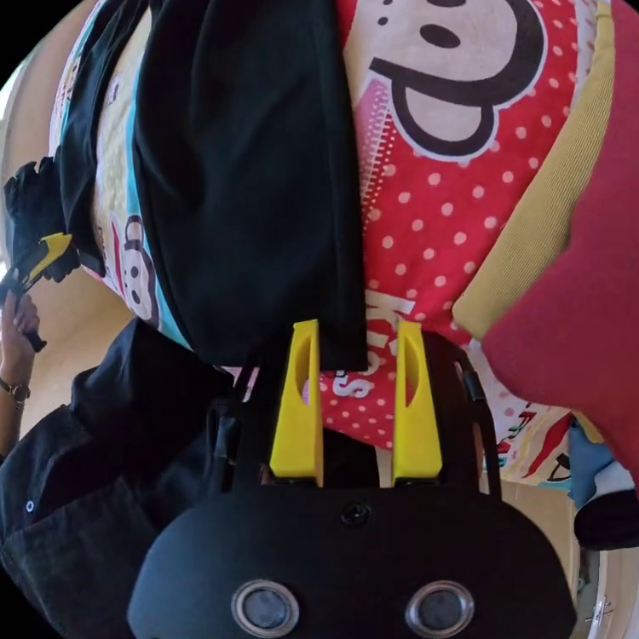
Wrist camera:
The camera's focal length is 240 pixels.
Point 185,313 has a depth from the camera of 19.7 cm.
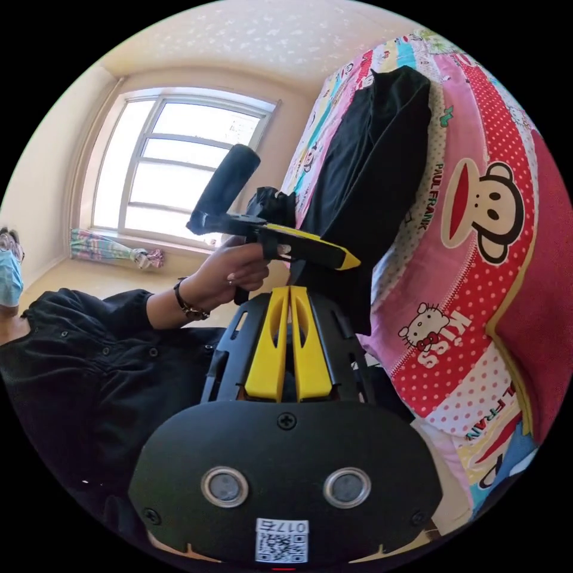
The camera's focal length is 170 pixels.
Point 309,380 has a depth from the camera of 6.3 cm.
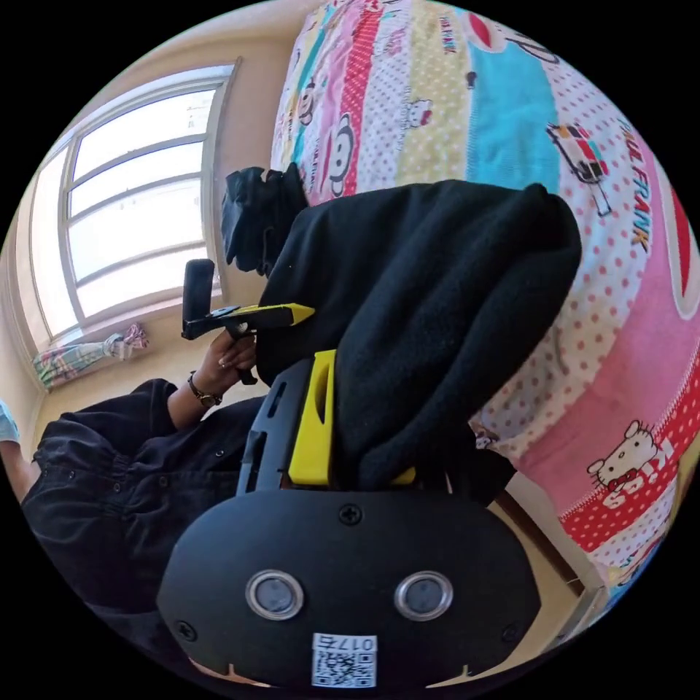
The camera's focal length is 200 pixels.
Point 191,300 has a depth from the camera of 21.1 cm.
